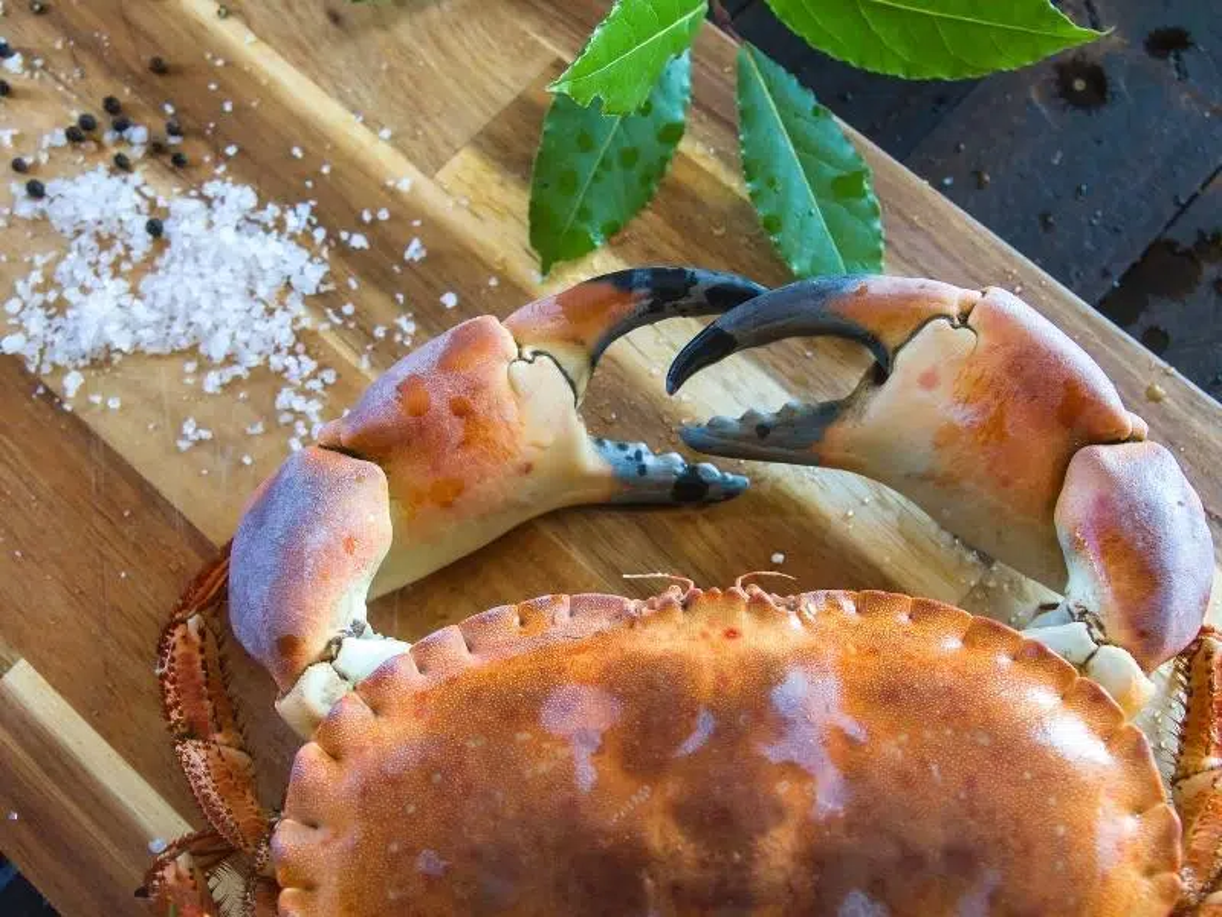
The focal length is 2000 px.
range to the crab claw located at (x=989, y=442)	13.0in
viewer distance to the spot at (x=654, y=772)	11.4in
the green leaf located at (x=805, y=173) z distance from camera	14.9in
